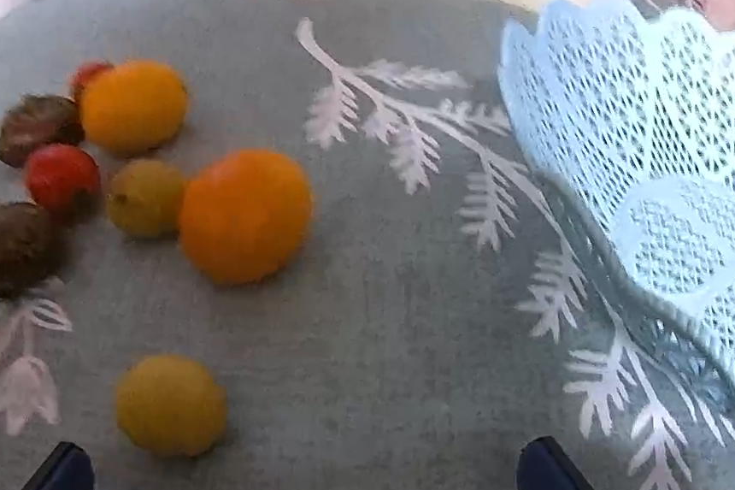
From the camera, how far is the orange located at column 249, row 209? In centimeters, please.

14.1 centimeters.

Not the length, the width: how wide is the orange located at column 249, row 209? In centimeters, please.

3.7 centimeters.

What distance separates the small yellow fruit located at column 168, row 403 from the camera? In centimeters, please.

11.5 centimeters.

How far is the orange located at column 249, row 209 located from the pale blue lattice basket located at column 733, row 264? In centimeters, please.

17.4 centimeters.

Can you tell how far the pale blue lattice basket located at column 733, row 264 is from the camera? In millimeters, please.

146 millimeters.

